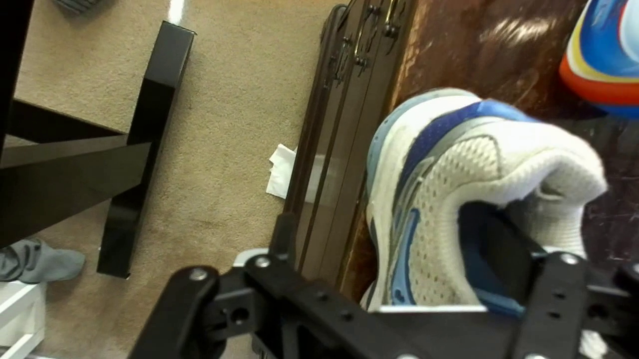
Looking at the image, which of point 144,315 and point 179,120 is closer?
point 179,120

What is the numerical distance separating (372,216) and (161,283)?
37.93 inches

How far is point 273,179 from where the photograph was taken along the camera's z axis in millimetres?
980

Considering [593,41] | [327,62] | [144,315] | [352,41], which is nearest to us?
[593,41]

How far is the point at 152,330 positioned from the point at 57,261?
1058 mm

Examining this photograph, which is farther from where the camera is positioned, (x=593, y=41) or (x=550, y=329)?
(x=593, y=41)

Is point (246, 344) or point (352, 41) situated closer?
point (352, 41)

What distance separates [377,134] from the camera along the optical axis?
0.21m

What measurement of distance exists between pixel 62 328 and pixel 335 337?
122.0 cm

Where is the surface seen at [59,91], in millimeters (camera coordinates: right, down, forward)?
(-626, -215, 872)

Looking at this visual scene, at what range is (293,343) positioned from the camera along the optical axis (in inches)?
3.97

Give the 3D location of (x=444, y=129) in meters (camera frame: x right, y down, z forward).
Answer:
(0.057, -0.024, 0.172)

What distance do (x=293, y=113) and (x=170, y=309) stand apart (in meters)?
0.89

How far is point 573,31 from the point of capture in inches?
9.66

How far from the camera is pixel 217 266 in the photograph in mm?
1017

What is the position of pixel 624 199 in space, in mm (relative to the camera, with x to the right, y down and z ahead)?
(232, 13, 282)

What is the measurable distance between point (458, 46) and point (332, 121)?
361 millimetres

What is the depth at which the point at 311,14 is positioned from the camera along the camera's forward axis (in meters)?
0.92

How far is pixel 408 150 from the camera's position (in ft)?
0.60

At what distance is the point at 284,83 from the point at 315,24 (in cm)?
16.8

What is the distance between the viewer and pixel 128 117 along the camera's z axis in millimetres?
908

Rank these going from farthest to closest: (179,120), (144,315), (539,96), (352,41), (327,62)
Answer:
(144,315) > (179,120) > (327,62) > (352,41) > (539,96)

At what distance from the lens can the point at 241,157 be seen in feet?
3.16
